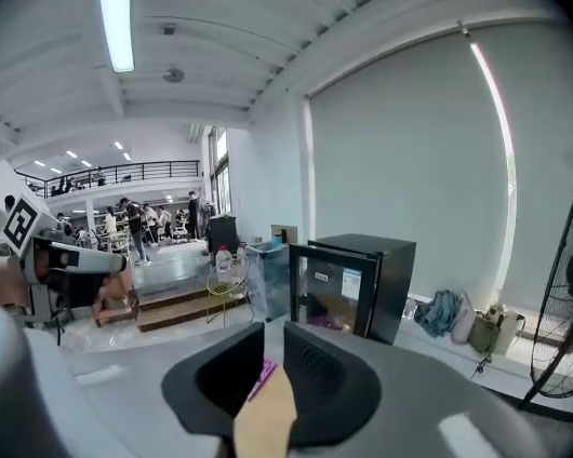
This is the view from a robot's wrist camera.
The spot at pixel (x=278, y=288) is at a depth of 1.68 meters.
distance from the spot at pixel (x=342, y=107) to the spot at pixel (x=131, y=229) is roughly 4.31 meters
Between the spot at pixel (x=278, y=237) and the spot at pixel (x=402, y=138), the nearer to the camera turns out to be the spot at pixel (x=402, y=138).
Measured from the camera, the spot at pixel (x=131, y=229) is 2.72 meters away.
The real-world distance between the spot at pixel (x=280, y=150) and the spot at pixel (x=278, y=237) is approximately 1.07 meters.
The distance from the camera to the spot at pixel (x=167, y=118) is 1.68 meters.
The distance from the camera to the spot at pixel (x=342, y=107) is 1.39 meters.
A straight line from the spot at pixel (x=167, y=118) to the spot at pixel (x=402, y=138) would be 2.68 meters long.
